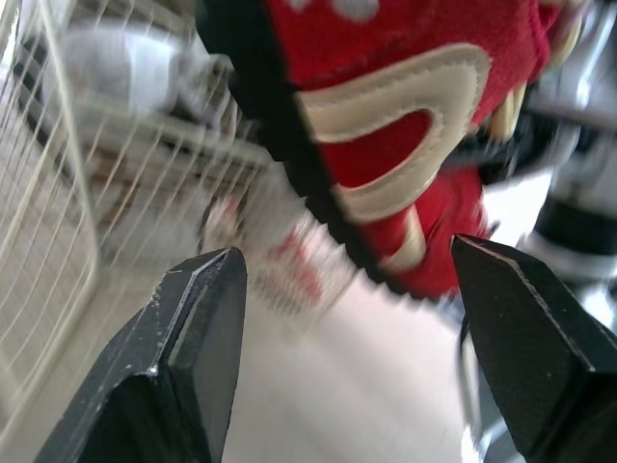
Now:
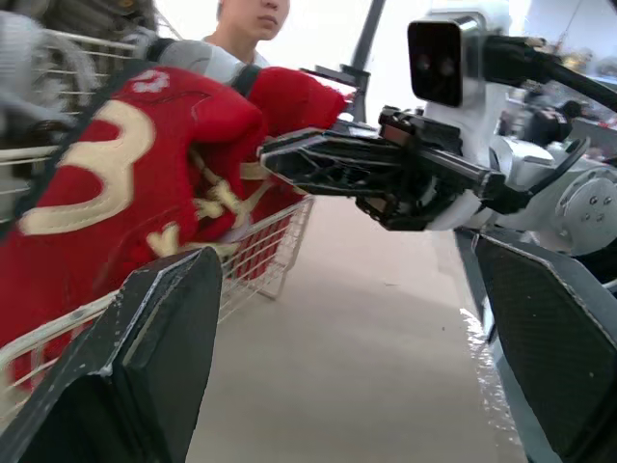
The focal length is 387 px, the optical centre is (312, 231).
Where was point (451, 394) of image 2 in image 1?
out of view
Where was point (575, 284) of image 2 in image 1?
on the gripper
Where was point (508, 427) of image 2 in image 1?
out of view
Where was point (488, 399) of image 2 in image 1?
out of view
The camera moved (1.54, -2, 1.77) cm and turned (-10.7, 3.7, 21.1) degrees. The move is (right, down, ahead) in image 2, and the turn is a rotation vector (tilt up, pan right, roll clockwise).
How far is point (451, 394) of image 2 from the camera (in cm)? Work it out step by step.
In image 1: out of view, so can't triangulate
Depth by eye: about 30.4 cm
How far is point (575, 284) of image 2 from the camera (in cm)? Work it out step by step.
In image 1: it moves with the camera, so can't triangulate
Depth by eye: about 6.8 cm
